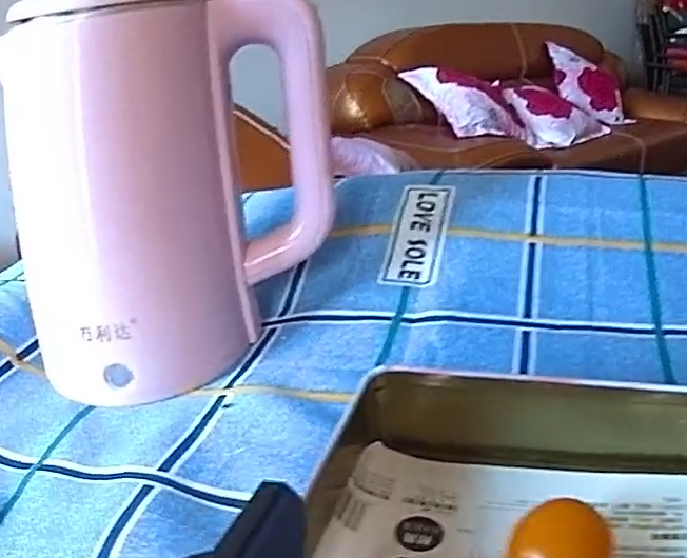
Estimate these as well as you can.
- What's the camera depth reading for the point at (x=638, y=192)?
- Around 431 millimetres
- Which one's nearer, the point at (x=471, y=199) or the point at (x=302, y=196)?
- The point at (x=302, y=196)
- Could you check which is nearer to the camera, the point at (x=25, y=380) or the point at (x=78, y=497)?
- The point at (x=78, y=497)
- how far between the point at (x=302, y=196) and the point at (x=78, y=497)
- Around 199 millimetres
- Of the two, the point at (x=486, y=459) and the point at (x=275, y=545), which one is farther back?
- The point at (x=486, y=459)
- Between the point at (x=25, y=380) and the point at (x=471, y=199), what's the distance?
- Around 324 millimetres
